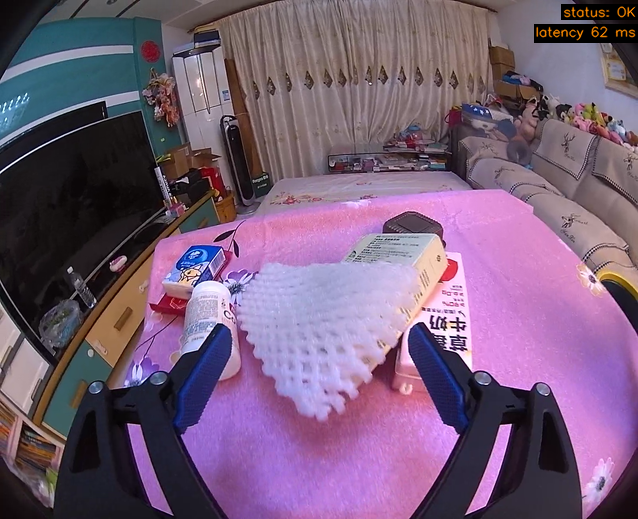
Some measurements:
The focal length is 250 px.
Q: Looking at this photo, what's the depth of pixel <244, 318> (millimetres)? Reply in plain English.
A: The distance between the camera and pixel <244, 318> comes out to 185 millimetres.
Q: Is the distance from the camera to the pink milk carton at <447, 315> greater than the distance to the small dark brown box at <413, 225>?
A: No.
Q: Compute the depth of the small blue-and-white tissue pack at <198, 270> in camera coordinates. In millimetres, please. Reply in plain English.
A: The camera sees the small blue-and-white tissue pack at <198, 270> at a depth of 252 millimetres.
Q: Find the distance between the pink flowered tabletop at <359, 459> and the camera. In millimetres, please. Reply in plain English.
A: Along the camera's viewing axis, the pink flowered tabletop at <359, 459> is 115 millimetres out.
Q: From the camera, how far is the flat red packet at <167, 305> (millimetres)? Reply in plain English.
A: Seen from the camera, the flat red packet at <167, 305> lies at a depth of 239 millimetres.
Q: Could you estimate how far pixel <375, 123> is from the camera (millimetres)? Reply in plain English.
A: Pixel <375, 123> is at a depth of 2317 millimetres.
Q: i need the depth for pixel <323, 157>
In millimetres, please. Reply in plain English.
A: The distance between the camera and pixel <323, 157> comes out to 2565 millimetres.
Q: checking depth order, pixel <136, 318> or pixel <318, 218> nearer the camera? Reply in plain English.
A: Comparing how far pixel <136, 318> and pixel <318, 218> are from the camera, the nearer is pixel <318, 218>.
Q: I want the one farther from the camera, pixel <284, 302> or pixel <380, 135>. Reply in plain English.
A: When pixel <284, 302> and pixel <380, 135> are compared by camera distance, the farther is pixel <380, 135>.
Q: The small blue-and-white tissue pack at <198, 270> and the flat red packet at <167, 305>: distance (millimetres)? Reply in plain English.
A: The small blue-and-white tissue pack at <198, 270> and the flat red packet at <167, 305> are 56 millimetres apart.
